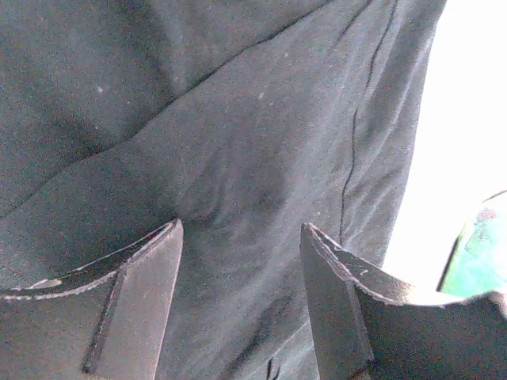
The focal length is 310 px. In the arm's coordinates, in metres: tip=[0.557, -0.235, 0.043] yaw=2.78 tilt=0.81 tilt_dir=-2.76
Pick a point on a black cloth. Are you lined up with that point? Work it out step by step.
Black cloth: at (247, 120)
Spot straight below the gripper: (215, 212)
Error right in the picture ≈ 0.020 m
Error up in the picture ≈ 0.047 m
Picture right, in the arm's axes = (cos(yaw), sin(yaw)) = (cos(2.78), sin(2.78)) = (-0.935, 0.354)
Picture up, in the arm's axes = (-sin(yaw), cos(yaw)) = (-0.354, -0.935)
Move = error right × picture right + error up × picture up = 0.020 × (-0.935, 0.354) + 0.047 × (-0.354, -0.935) = (-0.035, -0.037) m
Target = tip + move = (0.557, -0.235) + (-0.035, -0.037) = (0.522, -0.272) m
Length of the move = √((-0.035)² + (-0.037)²) = 0.051 m
Lined up (within 0.02 m)? 0.051 ≥ 0.02, so no
